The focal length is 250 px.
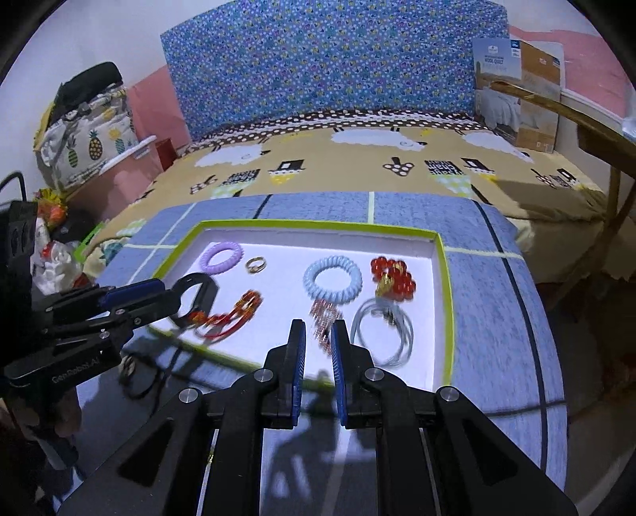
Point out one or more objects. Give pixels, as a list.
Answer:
- purple coil band (221,256)
- light blue coil band (332,279)
- gold ring (254,265)
- black band (199,296)
- pineapple-print bag (88,139)

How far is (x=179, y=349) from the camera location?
7.50 inches

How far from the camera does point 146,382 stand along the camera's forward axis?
165 millimetres

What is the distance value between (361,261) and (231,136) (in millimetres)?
1155

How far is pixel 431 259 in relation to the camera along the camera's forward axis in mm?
225

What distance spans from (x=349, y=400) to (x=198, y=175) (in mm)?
859

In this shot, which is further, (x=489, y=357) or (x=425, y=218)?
(x=425, y=218)

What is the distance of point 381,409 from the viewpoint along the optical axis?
0.210 ft

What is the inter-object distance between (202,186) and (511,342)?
29.61 inches

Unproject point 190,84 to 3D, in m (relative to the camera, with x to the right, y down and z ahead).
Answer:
(-0.725, -1.053, 0.982)

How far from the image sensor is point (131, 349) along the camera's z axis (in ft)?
0.632

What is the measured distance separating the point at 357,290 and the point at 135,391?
0.753ft

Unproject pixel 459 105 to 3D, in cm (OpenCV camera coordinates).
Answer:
(77.6, -87.3, 93.9)

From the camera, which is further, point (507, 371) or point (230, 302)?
point (230, 302)

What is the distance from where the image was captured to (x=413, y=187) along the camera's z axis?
1.548 feet

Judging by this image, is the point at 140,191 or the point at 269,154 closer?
the point at 269,154

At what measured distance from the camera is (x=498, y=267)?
20.4cm

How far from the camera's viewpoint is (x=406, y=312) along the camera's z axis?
0.190 metres
